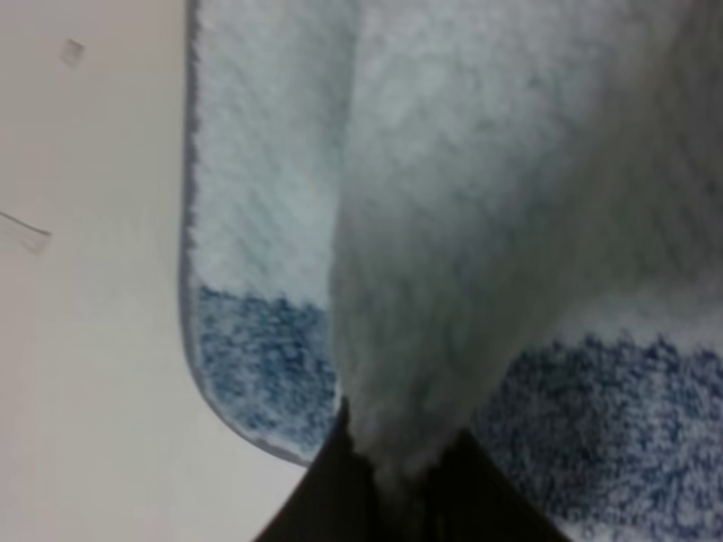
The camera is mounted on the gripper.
Input: Find the depth of pixel (142, 430).
Output: 8.8 inches
Input: Where along the depth axis is pixel (112, 270), counting from the camera?
Output: 8.4 inches
Input: Find the depth of pixel (129, 94).
Output: 7.9 inches
